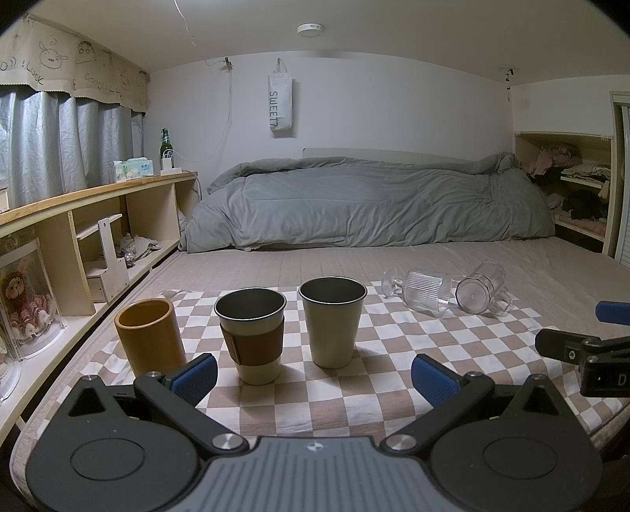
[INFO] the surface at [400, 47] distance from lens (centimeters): 108.3
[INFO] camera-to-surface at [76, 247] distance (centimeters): 48.7
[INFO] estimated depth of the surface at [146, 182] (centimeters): 82.8
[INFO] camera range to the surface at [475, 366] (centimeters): 35.9
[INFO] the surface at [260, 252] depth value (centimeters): 112.7
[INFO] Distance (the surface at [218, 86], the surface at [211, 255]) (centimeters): 93.8
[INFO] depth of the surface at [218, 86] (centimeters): 121.2
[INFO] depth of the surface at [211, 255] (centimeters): 108.3
